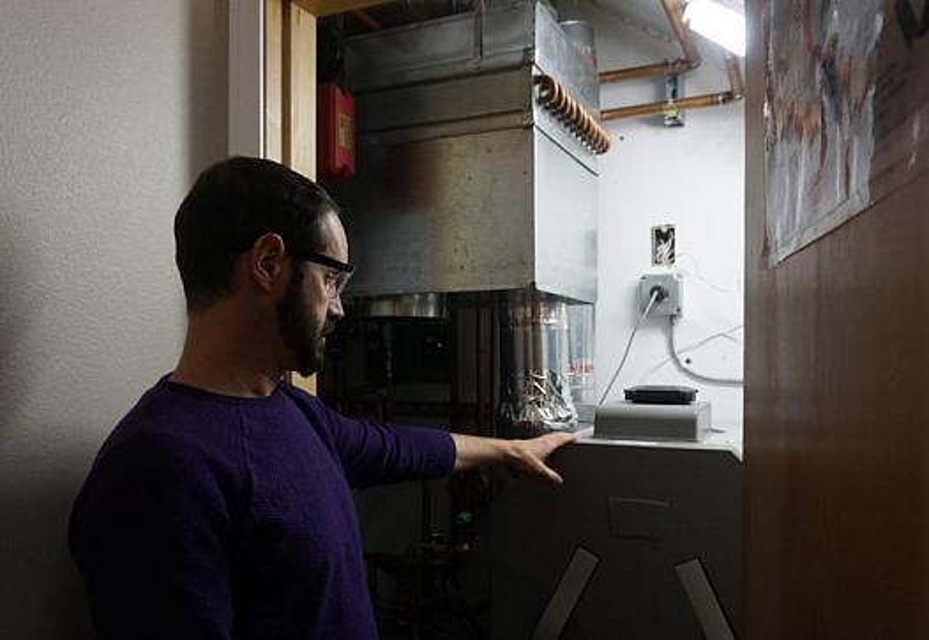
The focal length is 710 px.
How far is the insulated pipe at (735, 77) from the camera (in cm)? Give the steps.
Edges: (734, 54), (737, 99)
Real span: about 13.9 cm
Span in pixels = sqrt((737 - 734)^2 + (99 - 54)^2) = 45 px
Depth = focal length * real span / span in pixels = 710 * 13.9 / 45 = 219.3 cm
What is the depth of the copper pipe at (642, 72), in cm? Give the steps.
Edges: (599, 79), (698, 63)
Real span: about 34.5 cm
Span in pixels = sqrt((698 - 599)^2 + (79 - 63)^2) = 100 px
Depth = focal length * real span / span in pixels = 710 * 34.5 / 100 = 244.9 cm
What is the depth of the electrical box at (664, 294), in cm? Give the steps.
Edges: (638, 295), (683, 294)
Real span: about 15.3 cm
Span in pixels = sqrt((683 - 638)^2 + (295 - 294)^2) = 45 px
Depth = focal length * real span / span in pixels = 710 * 15.3 / 45 = 241.4 cm
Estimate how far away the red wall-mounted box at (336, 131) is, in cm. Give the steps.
Edges: (334, 84), (334, 178)
Real span: about 23.0 cm
Span in pixels = 178 - 84 = 94 px
Depth = focal length * real span / span in pixels = 710 * 23.0 / 94 = 173.7 cm
